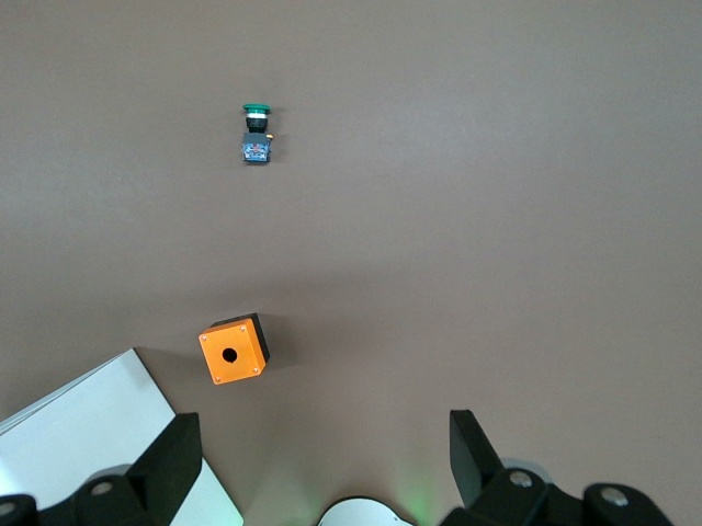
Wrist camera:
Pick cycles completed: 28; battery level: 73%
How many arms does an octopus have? Eight arms
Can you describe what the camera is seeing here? The camera looks at a plain grey-brown surface with a small green-topped part and an orange and black box lying on it. A flat white object sits in the lower left corner, and dark gripper fingers come in from the bottom edge.
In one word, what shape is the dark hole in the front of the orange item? Round
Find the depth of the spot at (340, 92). 0.601 m
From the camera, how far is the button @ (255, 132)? 0.605 m
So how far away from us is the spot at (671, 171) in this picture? 0.603 m
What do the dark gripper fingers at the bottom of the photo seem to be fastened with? They seem to be fastened with metal screws or bolts.
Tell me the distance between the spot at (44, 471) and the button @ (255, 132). 0.473 m
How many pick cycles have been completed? 28 pick cycles
